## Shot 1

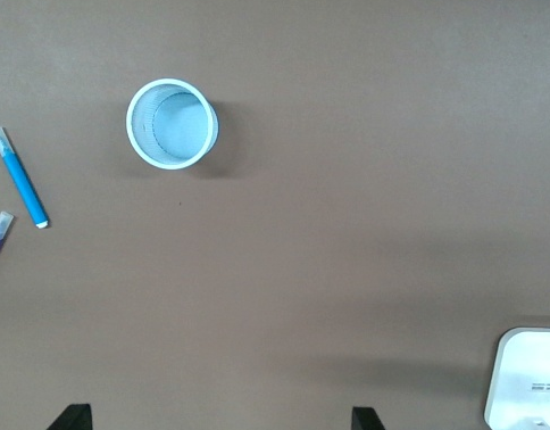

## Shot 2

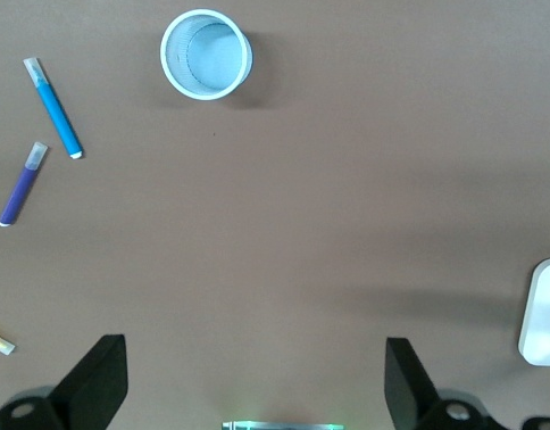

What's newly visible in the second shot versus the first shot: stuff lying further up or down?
down

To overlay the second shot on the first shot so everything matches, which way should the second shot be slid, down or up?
down

